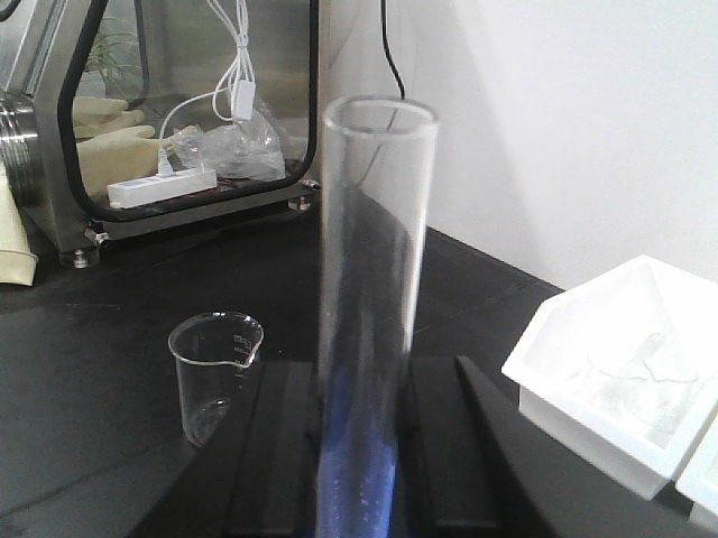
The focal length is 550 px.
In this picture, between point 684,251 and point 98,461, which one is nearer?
point 98,461

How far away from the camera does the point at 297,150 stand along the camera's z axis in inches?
37.73

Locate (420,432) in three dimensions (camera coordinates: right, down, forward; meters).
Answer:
(0.009, 0.029, 0.089)

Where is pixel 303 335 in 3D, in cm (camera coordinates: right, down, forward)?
(-7.2, 10.5, 68.4)

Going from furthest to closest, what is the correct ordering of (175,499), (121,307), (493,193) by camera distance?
1. (493,193)
2. (121,307)
3. (175,499)

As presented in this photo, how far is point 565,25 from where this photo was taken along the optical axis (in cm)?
70.1

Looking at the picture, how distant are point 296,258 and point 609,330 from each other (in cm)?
47.2

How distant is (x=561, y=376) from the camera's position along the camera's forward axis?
0.554m

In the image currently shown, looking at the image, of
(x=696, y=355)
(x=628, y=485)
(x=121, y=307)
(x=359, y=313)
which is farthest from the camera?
(x=121, y=307)

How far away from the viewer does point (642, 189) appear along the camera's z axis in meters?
0.665

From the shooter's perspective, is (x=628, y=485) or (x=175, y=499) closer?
(x=175, y=499)

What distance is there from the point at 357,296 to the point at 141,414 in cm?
51.6

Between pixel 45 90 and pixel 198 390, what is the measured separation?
0.430 meters

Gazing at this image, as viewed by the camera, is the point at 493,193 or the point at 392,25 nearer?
the point at 493,193

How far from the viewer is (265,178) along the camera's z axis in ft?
3.111

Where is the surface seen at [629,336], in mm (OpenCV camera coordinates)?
(298, 95, 620)

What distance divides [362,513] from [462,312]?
0.668 m

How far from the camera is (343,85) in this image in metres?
1.057

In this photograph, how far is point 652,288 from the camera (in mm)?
623

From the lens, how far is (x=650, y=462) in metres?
0.432

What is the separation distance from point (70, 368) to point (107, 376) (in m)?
0.045

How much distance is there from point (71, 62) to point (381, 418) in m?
0.699

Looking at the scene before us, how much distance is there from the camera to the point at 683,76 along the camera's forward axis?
0.607 m
